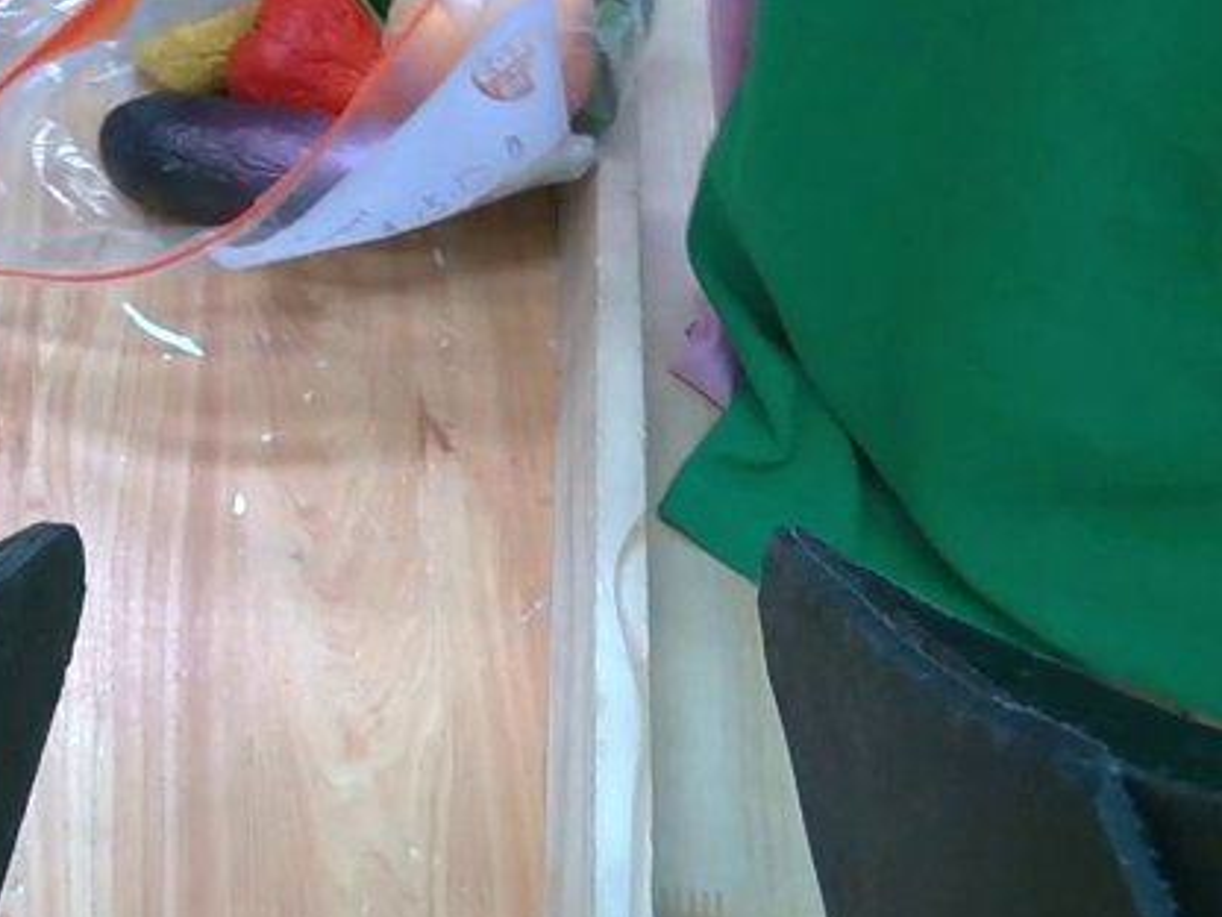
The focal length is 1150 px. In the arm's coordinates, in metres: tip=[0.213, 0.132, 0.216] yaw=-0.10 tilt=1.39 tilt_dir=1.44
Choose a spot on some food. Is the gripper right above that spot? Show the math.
Food: at (306, 51)
Spot straight below the gripper: (293, 833)
Offset right in the picture: about -0.020 m
Offset up in the picture: about 0.255 m
Picture right, in the arm's axes = (cos(yaw), sin(yaw)) = (cos(-0.10), sin(-0.10)) = (0.995, -0.100)
Picture up, in the arm's axes = (-sin(yaw), cos(yaw)) = (0.100, 0.995)
Move = offset right * picture right + offset up * picture up = -0.020 * (0.995, -0.100) + 0.255 * (0.100, 0.995) = (0.006, 0.256) m
New position = tip + move = (0.213, 0.132) + (0.006, 0.256) = (0.219, 0.388) m
Distance to move = sqrt(0.006^2 + 0.256^2) = 0.256 m
Lined up (within 0.02 m)? 0.256 >= 0.02, so no
